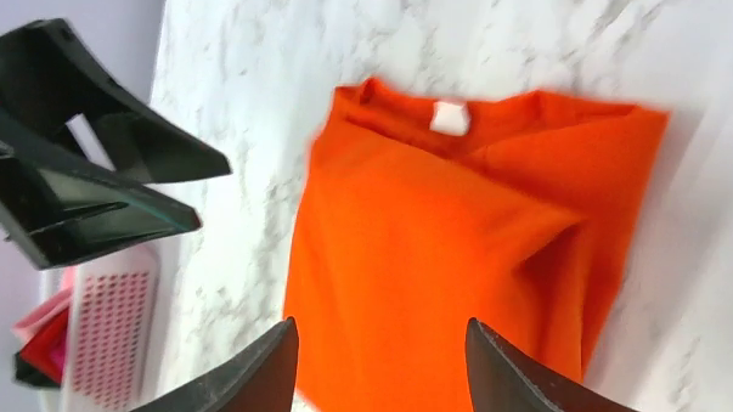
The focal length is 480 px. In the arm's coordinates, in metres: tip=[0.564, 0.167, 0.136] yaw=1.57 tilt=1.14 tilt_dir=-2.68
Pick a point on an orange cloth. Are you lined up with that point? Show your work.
Orange cloth: at (501, 224)
Spot straight below the gripper: (510, 325)
Error right in the picture: about 0.000 m
Error up in the picture: about 0.044 m
Picture right, in the arm's axes = (cos(yaw), sin(yaw)) = (cos(1.57), sin(1.57)) = (0.001, 1.000)
Picture up, in the arm's axes = (-sin(yaw), cos(yaw)) = (-1.000, 0.001)
Move = error right * picture right + error up * picture up = 0.000 * (0.001, 1.000) + 0.044 * (-1.000, 0.001) = (-0.044, 0.000) m
New position = tip + move = (0.564, 0.167) + (-0.044, 0.000) = (0.520, 0.167) m
Length of the move = sqrt((-0.044)^2 + 0.000^2) = 0.044 m
Lined up (within 0.02 m)? 0.044 >= 0.02, so no
